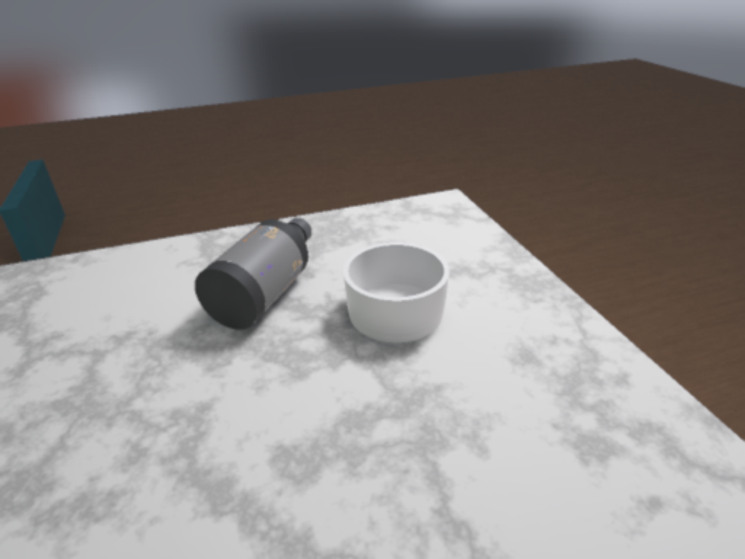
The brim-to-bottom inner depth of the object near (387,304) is 4.7 cm.
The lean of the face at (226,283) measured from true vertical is 1°.
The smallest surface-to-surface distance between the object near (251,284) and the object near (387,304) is 5.6 cm.
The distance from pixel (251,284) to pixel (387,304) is 12.5 cm.
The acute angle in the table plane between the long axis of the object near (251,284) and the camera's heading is 23°.
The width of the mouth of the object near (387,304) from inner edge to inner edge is 9.0 cm.
